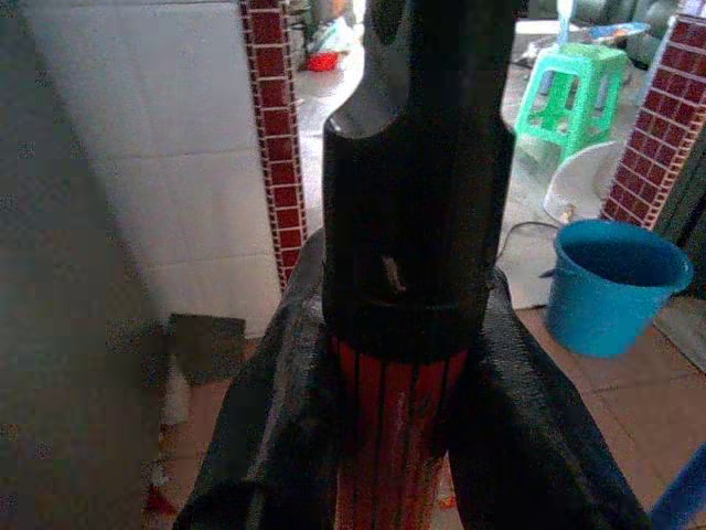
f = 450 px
Give me the longest visible dimension of the blue bucket. Answer in inches. Return JSON. -> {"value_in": 11.1}
